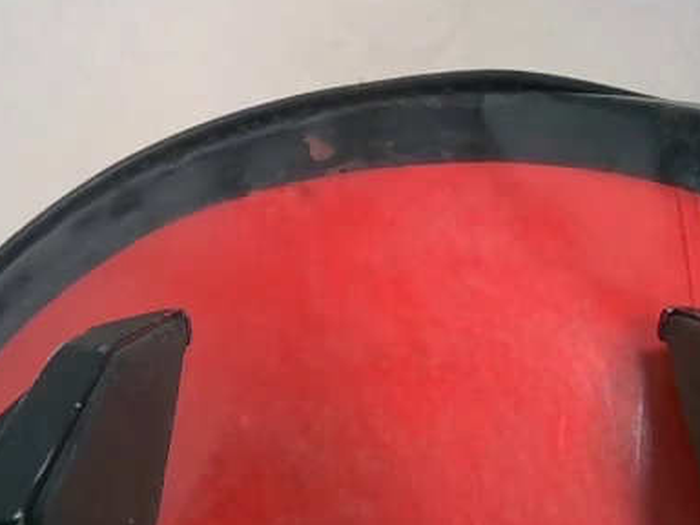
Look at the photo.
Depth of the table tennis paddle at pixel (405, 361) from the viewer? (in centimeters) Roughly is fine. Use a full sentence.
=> In camera coordinates, the table tennis paddle at pixel (405, 361) has a depth of 11 centimeters.
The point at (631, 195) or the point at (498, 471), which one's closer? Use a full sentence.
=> The point at (498, 471) and the point at (631, 195) differ in depth, and the closer of them is the point at (498, 471).
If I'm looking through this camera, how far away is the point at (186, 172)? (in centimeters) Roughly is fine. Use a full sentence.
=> The estimated depth of the point at (186, 172) from the camera is 15 centimeters.
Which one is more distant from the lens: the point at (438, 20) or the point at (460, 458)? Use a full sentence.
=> Between the point at (438, 20) and the point at (460, 458), the one lying at greater depth is the point at (438, 20).
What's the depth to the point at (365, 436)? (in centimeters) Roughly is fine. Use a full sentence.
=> From the viewpoint of this photo, the point at (365, 436) is 11 centimeters away.
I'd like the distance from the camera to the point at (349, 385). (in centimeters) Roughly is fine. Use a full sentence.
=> From where the picture was taken, the point at (349, 385) is about 11 centimeters away.
